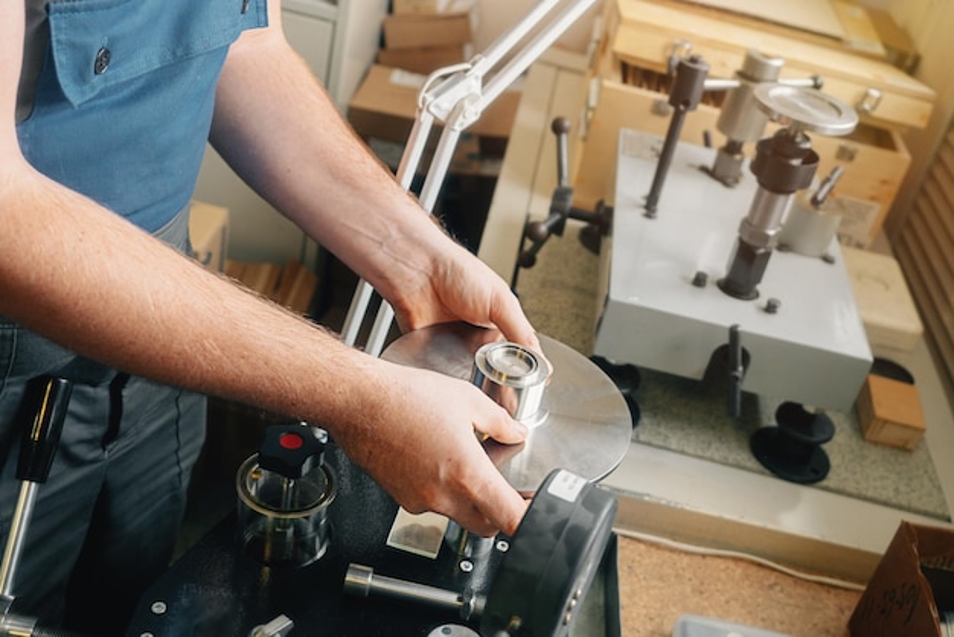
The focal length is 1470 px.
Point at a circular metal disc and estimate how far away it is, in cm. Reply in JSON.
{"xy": [564, 409], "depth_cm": 144.1}
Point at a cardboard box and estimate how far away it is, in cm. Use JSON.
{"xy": [401, 110], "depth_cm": 286.5}
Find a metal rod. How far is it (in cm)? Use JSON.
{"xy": [398, 588], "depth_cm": 133.0}
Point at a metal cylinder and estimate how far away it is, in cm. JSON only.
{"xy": [284, 514], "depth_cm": 133.7}
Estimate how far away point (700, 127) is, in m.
2.239
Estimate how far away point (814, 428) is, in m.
1.822
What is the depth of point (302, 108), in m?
1.631
